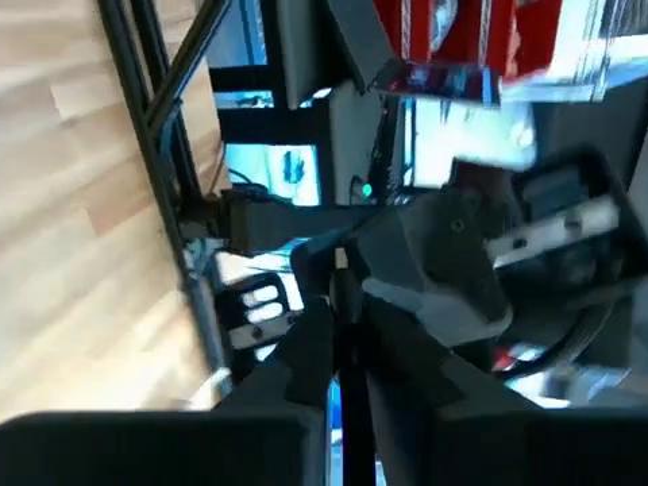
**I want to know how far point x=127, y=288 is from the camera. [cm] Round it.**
53 cm

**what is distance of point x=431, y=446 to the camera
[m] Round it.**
0.07 m

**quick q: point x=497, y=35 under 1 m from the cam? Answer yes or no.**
no

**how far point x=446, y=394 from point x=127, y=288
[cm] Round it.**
53 cm

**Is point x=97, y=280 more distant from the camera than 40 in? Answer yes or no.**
no

